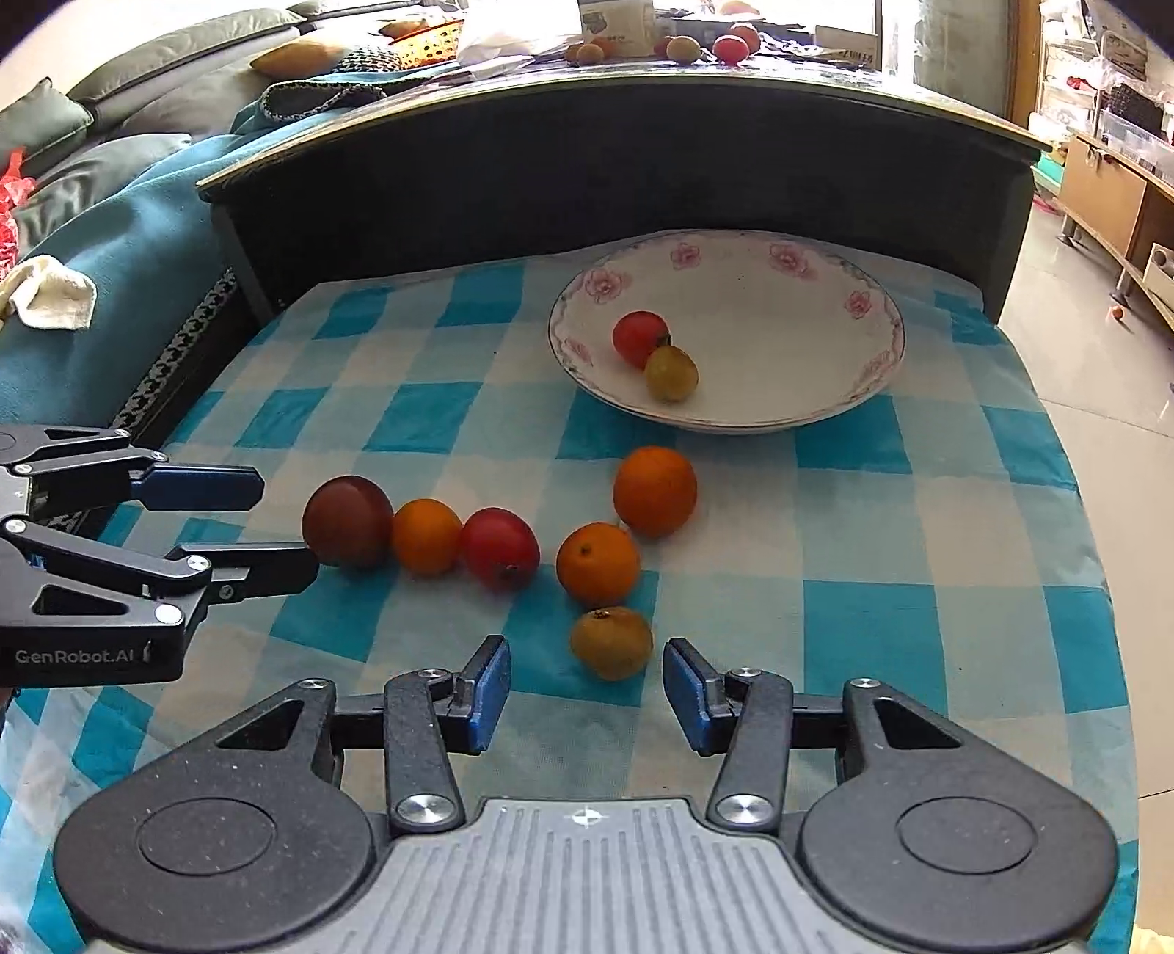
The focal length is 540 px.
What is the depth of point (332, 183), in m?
0.32
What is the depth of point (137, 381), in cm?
32.4
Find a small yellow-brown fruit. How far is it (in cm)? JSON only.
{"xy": [670, 373], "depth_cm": 24.1}
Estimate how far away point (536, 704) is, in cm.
18.2
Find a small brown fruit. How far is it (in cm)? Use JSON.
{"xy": [611, 643], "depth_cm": 17.1}
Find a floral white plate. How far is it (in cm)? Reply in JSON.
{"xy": [866, 294], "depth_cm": 25.2}
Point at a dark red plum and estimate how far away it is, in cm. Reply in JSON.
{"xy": [347, 522], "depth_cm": 21.0}
